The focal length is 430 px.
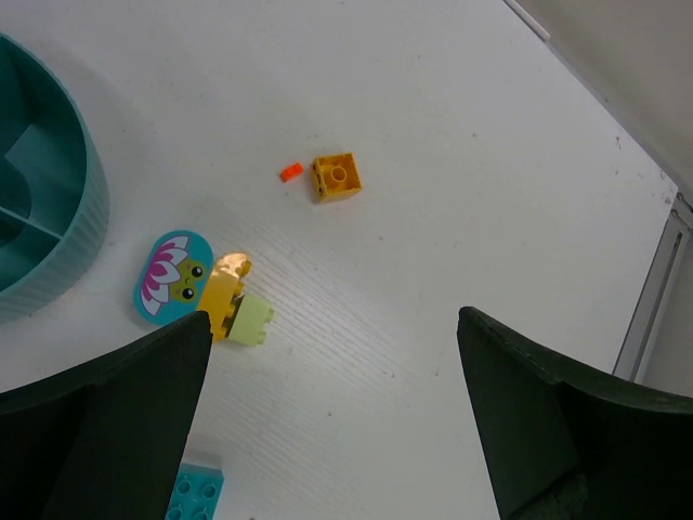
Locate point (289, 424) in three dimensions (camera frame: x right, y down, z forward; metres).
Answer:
(-0.043, 0.118, 0.311)

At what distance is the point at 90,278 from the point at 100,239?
0.04 m

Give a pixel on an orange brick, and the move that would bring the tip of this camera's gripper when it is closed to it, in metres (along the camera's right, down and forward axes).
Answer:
[291, 172], offset (-0.039, -0.090, 0.185)

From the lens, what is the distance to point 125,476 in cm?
9.2

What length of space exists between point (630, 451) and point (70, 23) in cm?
39.3

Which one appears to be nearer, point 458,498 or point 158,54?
point 158,54

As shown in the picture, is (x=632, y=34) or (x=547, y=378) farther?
(x=632, y=34)

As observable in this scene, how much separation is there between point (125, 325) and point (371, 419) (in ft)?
0.63

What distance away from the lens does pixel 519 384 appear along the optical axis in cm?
9.5

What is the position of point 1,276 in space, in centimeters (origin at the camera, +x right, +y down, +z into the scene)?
(-20.1, 0.8, 24.4)

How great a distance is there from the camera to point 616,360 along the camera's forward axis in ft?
1.46

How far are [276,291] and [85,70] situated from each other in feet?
0.68

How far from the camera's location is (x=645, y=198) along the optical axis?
0.50m

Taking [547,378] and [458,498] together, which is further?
[458,498]

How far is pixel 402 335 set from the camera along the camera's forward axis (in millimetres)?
356

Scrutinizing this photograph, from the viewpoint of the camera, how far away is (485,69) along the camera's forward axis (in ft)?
1.45

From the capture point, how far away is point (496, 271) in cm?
40.3

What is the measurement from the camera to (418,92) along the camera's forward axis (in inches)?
15.91
